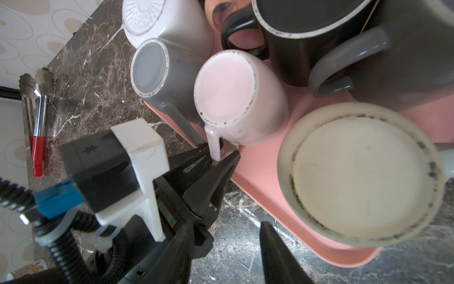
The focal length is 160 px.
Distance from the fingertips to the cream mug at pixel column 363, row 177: eighty-two millimetres.
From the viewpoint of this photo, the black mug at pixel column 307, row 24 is one hundred millimetres away.
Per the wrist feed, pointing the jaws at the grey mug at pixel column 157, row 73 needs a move up.
